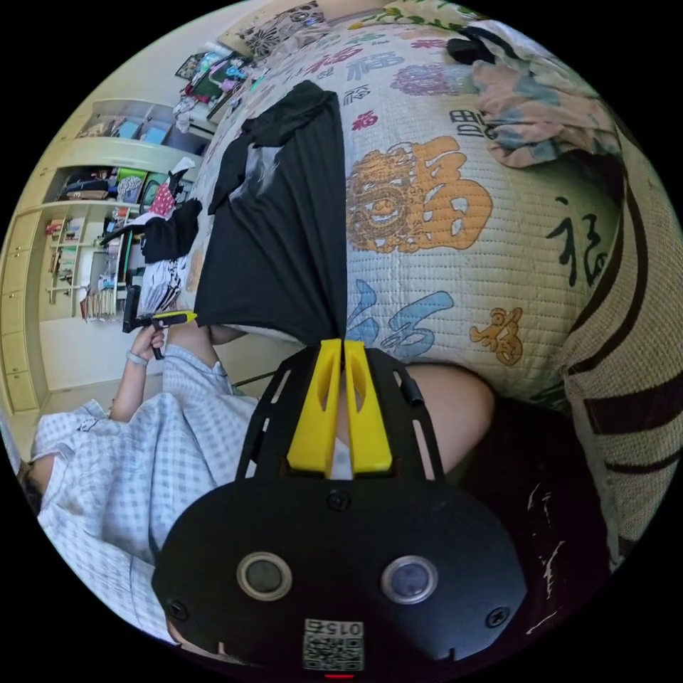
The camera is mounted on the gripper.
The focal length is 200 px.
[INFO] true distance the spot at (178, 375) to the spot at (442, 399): 52.3 centimeters
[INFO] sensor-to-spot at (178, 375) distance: 37.5 centimeters
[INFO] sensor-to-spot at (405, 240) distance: 18.6 centimeters
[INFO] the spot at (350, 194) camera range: 20.9 centimeters
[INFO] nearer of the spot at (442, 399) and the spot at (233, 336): the spot at (442, 399)
